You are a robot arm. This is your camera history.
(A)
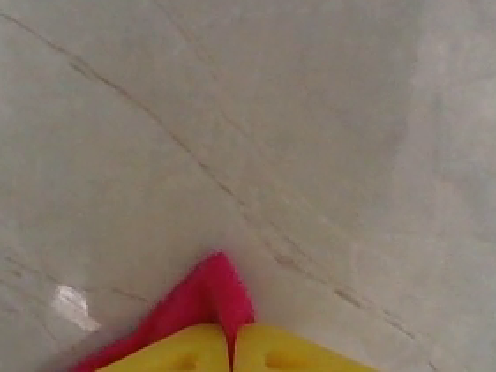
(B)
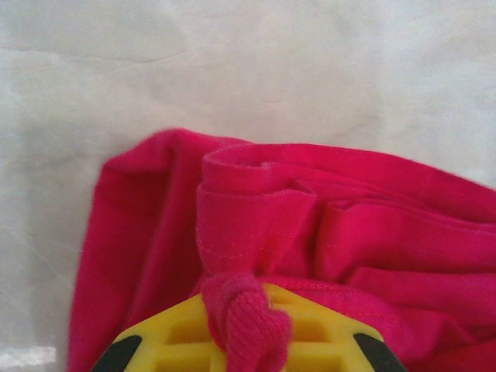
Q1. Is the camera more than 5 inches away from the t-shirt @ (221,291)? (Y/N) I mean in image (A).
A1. N.

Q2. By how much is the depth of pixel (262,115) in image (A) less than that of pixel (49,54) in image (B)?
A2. 1.6 inches.

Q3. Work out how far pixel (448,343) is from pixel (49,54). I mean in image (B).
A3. Approx. 8.0 inches.

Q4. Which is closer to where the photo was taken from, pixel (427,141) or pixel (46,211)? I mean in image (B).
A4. Pixel (46,211).

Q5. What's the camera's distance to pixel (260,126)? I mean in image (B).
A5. Approx. 7.3 inches.

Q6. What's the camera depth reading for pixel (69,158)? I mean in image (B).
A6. Approx. 5.2 inches.

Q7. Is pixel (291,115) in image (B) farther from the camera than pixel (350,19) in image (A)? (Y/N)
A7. Y.

